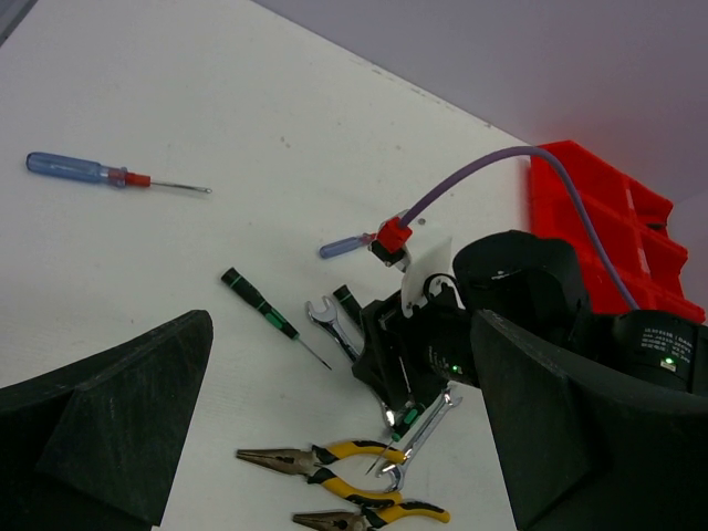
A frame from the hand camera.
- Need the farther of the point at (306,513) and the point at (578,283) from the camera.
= point at (306,513)
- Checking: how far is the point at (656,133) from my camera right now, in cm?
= 77.1
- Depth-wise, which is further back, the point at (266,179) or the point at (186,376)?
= point at (266,179)
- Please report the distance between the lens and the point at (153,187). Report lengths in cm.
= 44.4
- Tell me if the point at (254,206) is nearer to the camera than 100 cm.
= yes
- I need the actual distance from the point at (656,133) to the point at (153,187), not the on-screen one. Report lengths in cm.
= 83.6
